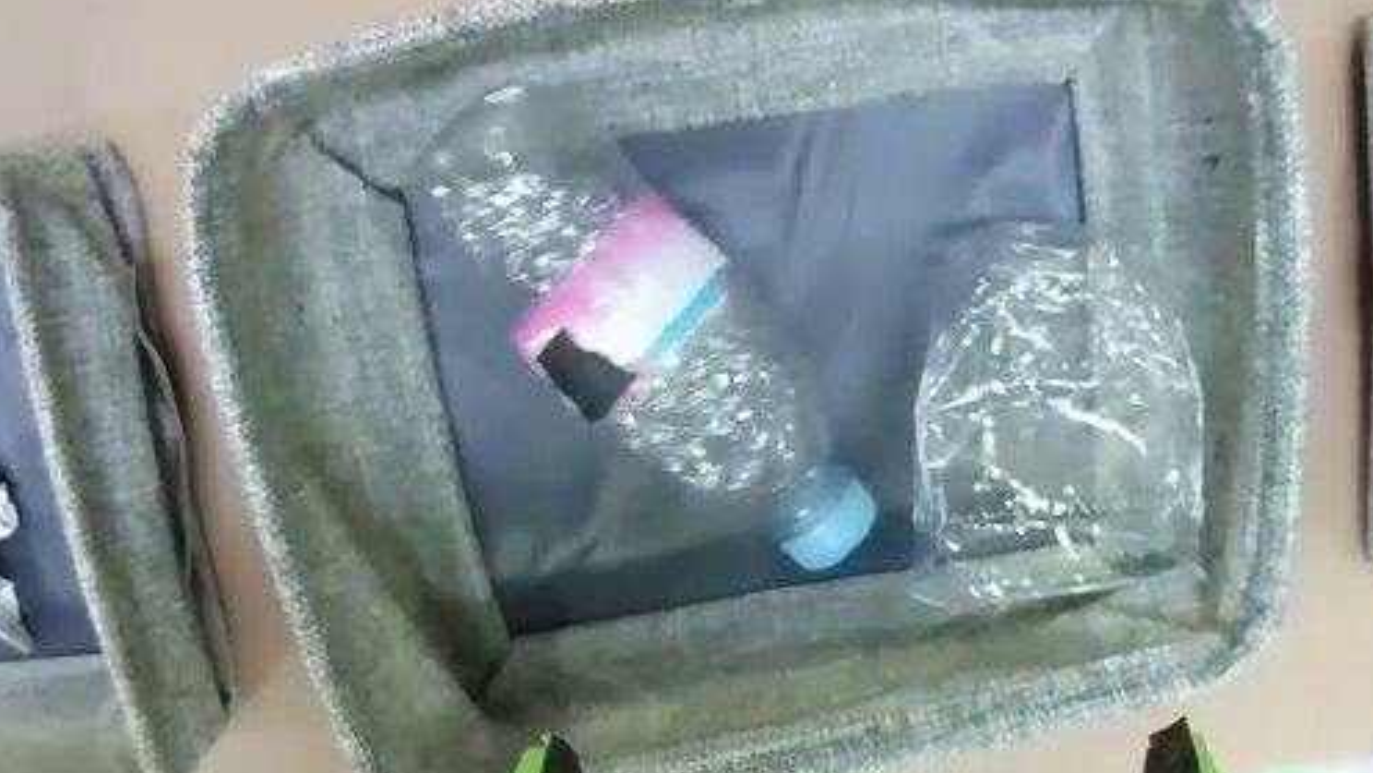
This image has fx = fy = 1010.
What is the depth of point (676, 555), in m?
0.33
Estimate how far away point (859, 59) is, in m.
0.28
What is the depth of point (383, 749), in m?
0.27
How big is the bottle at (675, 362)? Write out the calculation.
Physical span ≈ 17.5 cm
Endpoints: (452, 122), (852, 552)
Apparent span = √((852 - 452)² + (552 - 122)²) = 587 px
